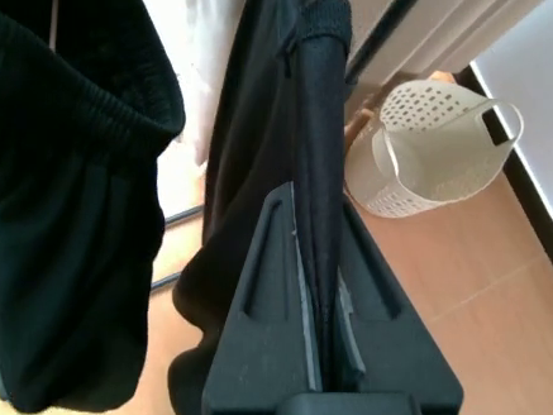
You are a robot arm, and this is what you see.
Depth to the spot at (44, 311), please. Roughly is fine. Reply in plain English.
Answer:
That's 0.2 meters.
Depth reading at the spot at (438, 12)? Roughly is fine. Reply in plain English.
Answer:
The camera is 0.9 meters from the spot at (438, 12).
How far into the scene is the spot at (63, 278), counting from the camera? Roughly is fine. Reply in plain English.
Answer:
I'd say 0.2 meters.
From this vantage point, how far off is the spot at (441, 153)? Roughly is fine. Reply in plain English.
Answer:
It's roughly 1.4 meters from the lens.
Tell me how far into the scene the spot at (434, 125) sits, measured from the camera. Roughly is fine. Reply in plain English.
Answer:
1.4 meters, roughly.
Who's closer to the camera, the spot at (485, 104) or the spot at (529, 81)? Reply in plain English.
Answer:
The nearer one is the spot at (485, 104).
